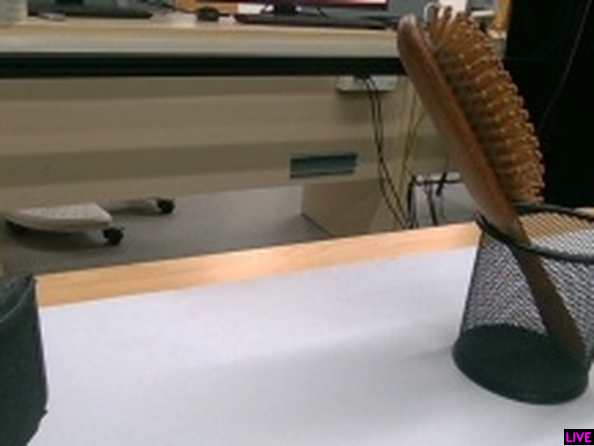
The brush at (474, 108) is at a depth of three hundred thirteen millimetres.
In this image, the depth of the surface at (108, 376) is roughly three hundred forty-five millimetres.
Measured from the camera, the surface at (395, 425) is three hundred twenty-eight millimetres away.
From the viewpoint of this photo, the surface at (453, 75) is three hundred ten millimetres away.
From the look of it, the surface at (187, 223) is two thousand two hundred fifteen millimetres from the camera.
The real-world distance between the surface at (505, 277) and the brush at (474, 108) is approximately one hundred millimetres.
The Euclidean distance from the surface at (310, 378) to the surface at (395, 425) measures sixty millimetres.
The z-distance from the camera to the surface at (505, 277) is three hundred forty-six millimetres.
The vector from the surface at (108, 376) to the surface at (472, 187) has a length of two hundred thirty-six millimetres.
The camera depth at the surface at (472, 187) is three hundred twenty-seven millimetres.
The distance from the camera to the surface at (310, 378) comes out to three hundred sixty-three millimetres.
